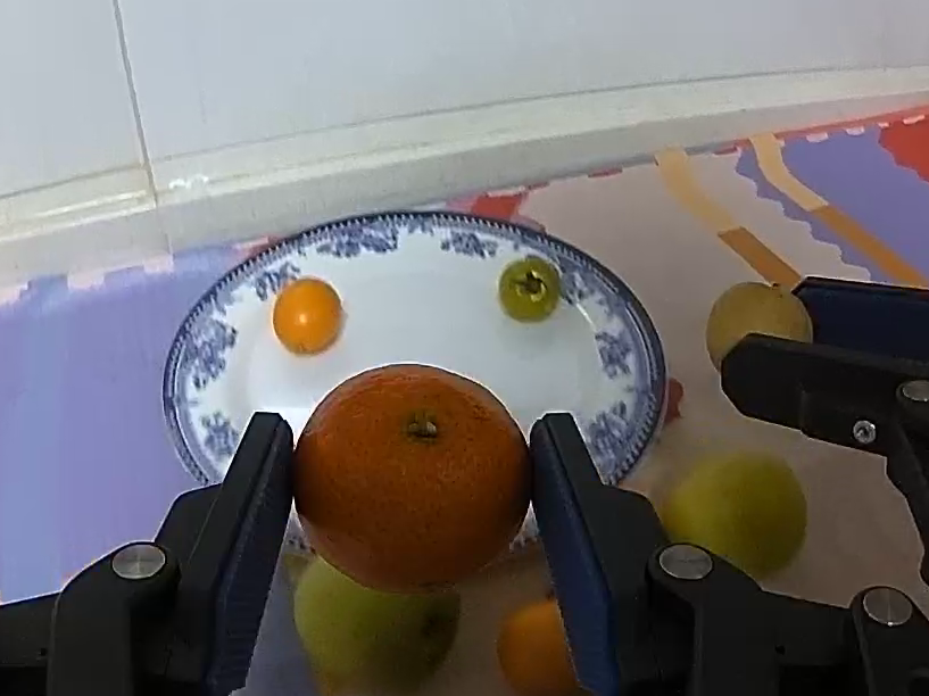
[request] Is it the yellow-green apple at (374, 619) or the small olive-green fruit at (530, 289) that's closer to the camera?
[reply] The nearer one is the yellow-green apple.
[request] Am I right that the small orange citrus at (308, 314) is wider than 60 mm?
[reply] Nope.
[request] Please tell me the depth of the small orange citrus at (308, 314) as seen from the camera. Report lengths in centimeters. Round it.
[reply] 31 cm.
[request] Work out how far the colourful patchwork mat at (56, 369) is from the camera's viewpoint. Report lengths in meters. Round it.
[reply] Looks like 0.31 m.
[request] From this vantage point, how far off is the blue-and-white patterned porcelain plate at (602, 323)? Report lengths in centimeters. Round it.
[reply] I'd estimate 32 cm.
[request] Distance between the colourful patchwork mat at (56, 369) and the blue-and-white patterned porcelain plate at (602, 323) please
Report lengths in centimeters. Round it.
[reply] Roughly 26 cm.
